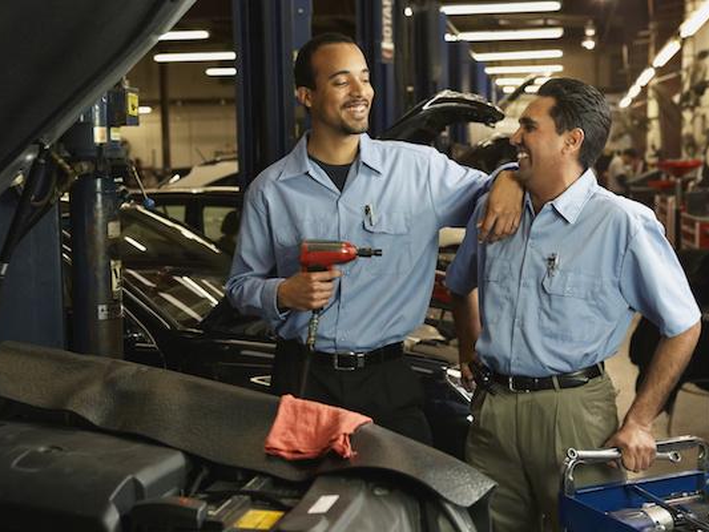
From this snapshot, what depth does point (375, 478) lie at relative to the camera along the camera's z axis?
1830 mm

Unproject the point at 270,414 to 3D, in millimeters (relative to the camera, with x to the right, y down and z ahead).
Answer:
(-158, 280, 1962)

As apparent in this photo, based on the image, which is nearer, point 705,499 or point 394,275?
point 705,499

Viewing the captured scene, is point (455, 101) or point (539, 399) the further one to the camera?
point (455, 101)

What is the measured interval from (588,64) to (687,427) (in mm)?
28425

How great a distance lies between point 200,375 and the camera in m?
4.18

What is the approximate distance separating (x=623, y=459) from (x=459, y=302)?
0.79m

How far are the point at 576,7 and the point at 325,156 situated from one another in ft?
59.4

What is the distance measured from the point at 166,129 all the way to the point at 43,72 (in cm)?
2666

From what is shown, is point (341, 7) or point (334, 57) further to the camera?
point (341, 7)

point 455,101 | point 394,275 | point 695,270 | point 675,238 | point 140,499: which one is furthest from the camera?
point 675,238

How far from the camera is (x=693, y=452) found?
5302 mm

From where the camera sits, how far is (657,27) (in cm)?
2360

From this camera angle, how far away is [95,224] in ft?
11.3

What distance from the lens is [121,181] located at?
357 cm

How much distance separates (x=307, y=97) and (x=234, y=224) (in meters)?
3.62

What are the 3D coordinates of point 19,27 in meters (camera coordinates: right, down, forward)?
(-0.54, -0.38, 1.67)

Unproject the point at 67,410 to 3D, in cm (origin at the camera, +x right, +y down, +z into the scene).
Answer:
(-56, 28, 201)

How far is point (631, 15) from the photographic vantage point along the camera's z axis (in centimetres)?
2331

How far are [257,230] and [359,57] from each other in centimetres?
59

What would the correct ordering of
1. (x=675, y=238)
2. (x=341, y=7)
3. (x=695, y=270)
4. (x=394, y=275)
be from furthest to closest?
(x=341, y=7) > (x=675, y=238) > (x=695, y=270) > (x=394, y=275)

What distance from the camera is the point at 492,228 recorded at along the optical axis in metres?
2.72

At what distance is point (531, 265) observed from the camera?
8.92 ft
